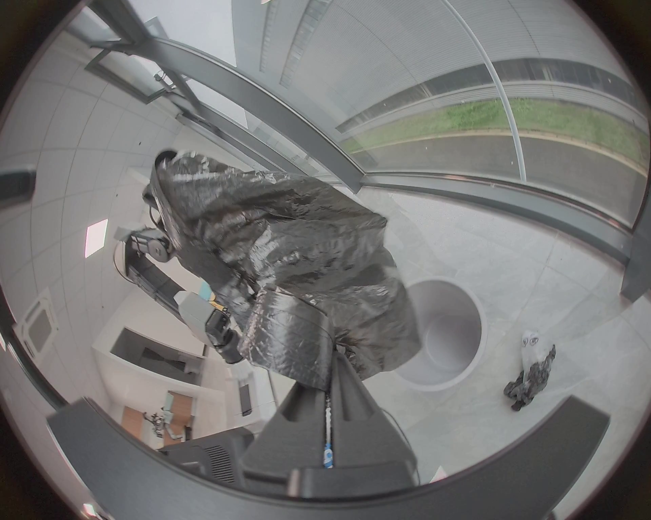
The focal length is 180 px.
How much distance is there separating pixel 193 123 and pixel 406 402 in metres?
4.76

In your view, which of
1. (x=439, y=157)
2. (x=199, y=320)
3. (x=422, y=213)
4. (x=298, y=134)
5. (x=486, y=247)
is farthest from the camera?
(x=298, y=134)

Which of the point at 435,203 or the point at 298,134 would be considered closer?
the point at 435,203

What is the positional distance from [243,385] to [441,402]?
544 millimetres

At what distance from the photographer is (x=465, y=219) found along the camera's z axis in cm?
53.3

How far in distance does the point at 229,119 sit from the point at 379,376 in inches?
118.49

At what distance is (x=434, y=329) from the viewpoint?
1.554ft

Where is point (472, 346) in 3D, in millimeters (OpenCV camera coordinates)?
(391, 227, 354)

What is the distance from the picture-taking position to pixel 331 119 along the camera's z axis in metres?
0.79

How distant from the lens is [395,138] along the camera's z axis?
644 millimetres

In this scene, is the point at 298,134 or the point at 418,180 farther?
the point at 298,134

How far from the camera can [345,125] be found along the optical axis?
771mm

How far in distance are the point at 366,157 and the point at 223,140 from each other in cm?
347.8

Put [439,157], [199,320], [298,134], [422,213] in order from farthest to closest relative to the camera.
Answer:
[298,134], [422,213], [439,157], [199,320]

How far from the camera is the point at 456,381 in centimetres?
21.1

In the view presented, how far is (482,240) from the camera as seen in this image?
0.46 m

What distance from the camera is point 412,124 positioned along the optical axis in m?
0.50

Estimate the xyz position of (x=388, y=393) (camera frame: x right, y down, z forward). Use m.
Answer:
(0.212, 0.442, 0.480)

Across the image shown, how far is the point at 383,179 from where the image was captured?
0.98 meters

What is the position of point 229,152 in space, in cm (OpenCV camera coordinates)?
(-199.8, -226.4, 304.4)

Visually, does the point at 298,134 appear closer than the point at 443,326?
No

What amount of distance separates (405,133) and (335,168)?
62.3cm

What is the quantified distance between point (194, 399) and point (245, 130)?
5.96 meters
